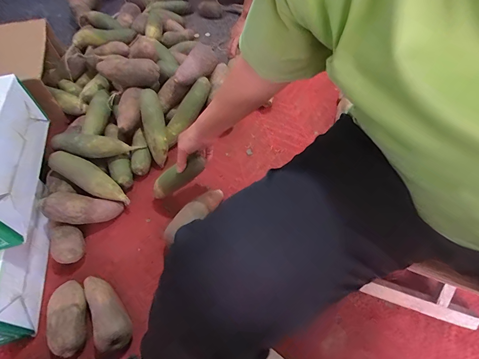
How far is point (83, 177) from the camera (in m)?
0.671
